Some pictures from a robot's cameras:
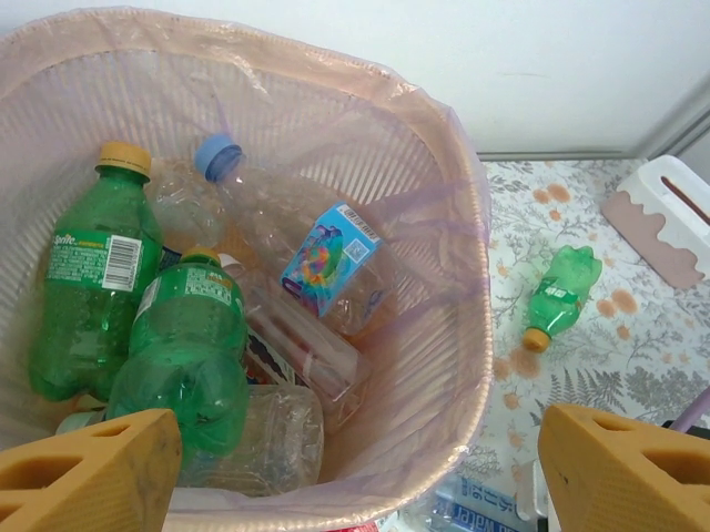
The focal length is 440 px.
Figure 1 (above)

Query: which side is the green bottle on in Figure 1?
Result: left
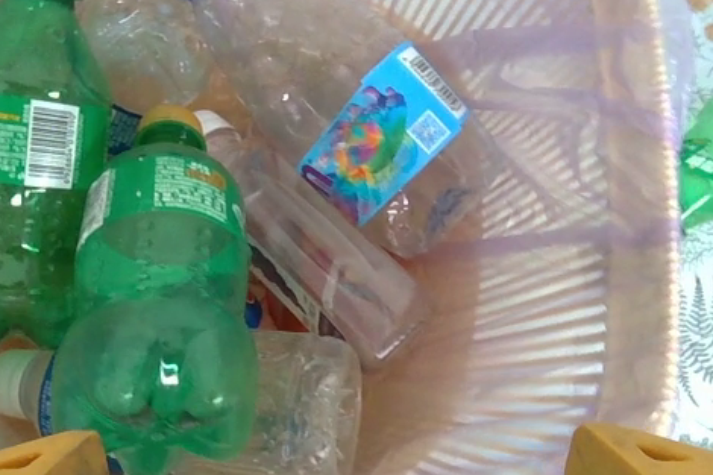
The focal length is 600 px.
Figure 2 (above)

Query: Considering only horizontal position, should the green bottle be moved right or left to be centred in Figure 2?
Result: right
